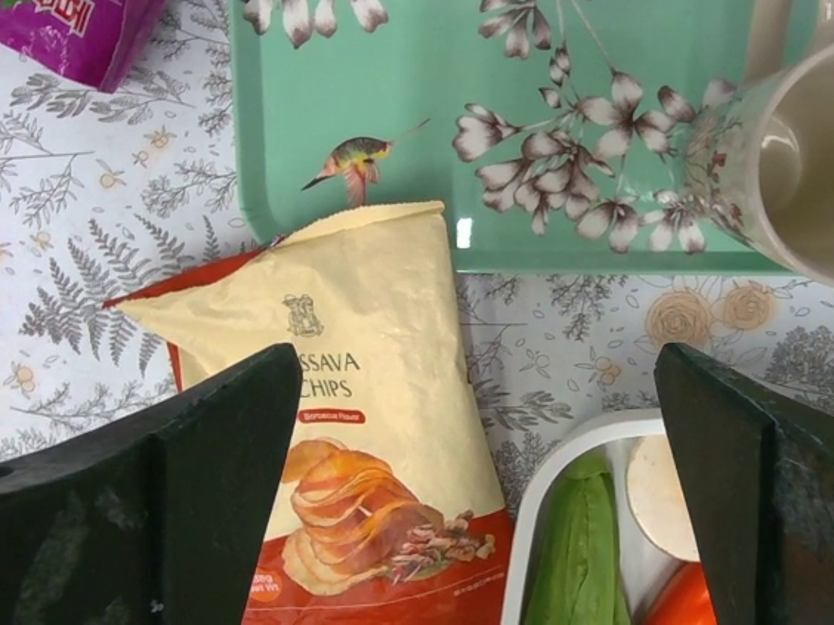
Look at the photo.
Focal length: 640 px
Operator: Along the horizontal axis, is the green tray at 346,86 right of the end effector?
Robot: no
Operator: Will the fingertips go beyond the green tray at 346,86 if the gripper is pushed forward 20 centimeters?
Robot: no
